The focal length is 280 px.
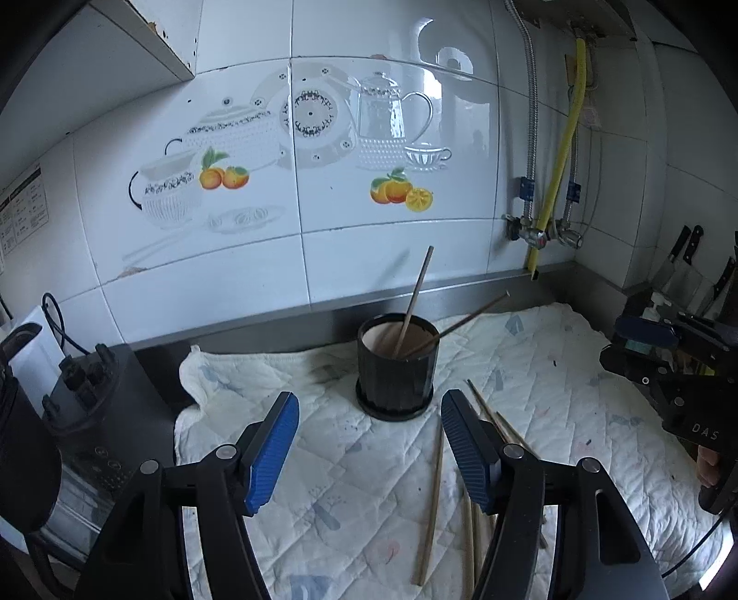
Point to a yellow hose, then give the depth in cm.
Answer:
(561, 154), 35.8 cm

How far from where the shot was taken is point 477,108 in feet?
1.103

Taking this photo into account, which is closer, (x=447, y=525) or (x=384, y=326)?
(x=447, y=525)

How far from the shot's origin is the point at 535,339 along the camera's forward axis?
50.1cm

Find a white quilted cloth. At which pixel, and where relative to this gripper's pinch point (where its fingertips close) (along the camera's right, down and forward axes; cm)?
[323, 462], offset (-5.7, 14.1, 18.8)

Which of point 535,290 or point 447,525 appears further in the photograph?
point 535,290

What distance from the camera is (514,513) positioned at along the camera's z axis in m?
0.050

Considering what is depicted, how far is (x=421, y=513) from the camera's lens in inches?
10.13

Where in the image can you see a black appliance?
(102, 406)

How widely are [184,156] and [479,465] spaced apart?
15.97 inches

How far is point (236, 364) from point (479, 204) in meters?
0.472

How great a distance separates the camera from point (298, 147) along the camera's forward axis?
304 millimetres

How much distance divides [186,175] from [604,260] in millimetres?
836

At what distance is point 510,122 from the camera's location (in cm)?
36.0

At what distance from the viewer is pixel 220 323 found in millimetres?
383

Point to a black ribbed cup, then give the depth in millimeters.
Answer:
(397, 369), 330 millimeters

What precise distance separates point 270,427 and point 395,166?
376 mm

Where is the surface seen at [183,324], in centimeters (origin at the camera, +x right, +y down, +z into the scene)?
(-28.4, 0.5, 36.7)

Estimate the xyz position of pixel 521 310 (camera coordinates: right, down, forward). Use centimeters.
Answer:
(33.1, -2.1, 55.6)

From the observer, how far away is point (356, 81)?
274 mm

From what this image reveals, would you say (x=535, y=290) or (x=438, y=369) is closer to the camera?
(x=438, y=369)
